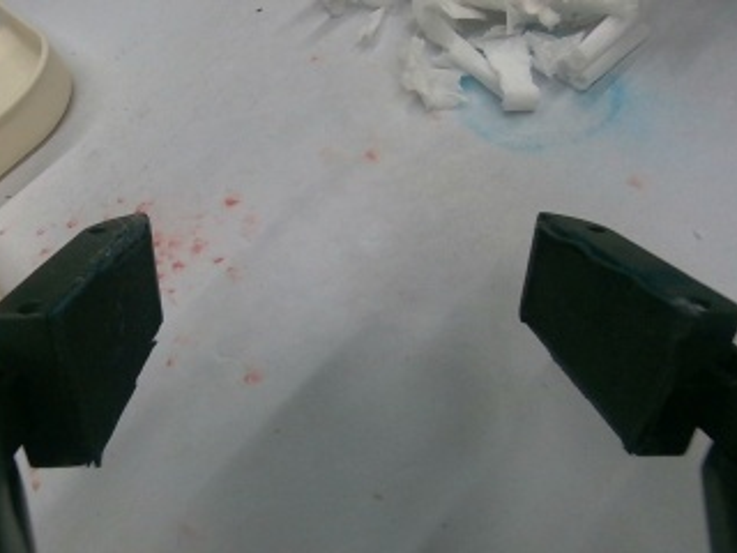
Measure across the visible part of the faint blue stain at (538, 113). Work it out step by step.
Physical size ~ 4.2 cm
Opposite edges: (461, 113), (617, 115)
Size in pixels = sqrt((617 - 461)**2 + (115 - 113)**2) = 156 px
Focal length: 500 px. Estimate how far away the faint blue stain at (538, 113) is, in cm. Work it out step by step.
Distance from the camera = focal length * physical size / size in pixels = 500 * 4.2 / 156 = 13.5 cm
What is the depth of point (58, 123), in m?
0.199
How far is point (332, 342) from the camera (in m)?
0.127
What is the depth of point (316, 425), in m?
0.118
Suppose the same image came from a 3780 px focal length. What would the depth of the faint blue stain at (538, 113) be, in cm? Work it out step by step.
Distance from the camera = focal length * physical size / size in pixels = 3780 * 4.2 / 156 = 101.8 cm
